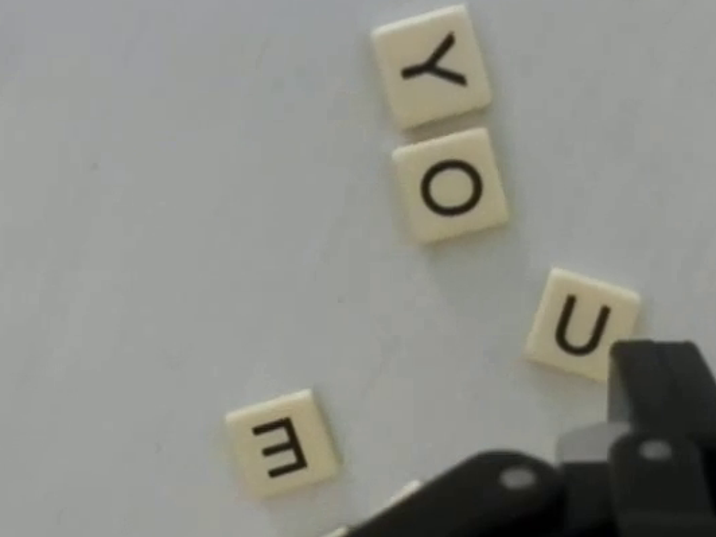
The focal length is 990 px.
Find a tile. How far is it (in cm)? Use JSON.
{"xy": [427, 43], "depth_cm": 18.0}
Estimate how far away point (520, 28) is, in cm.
18.2
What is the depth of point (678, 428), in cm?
13.6
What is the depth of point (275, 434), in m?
0.196
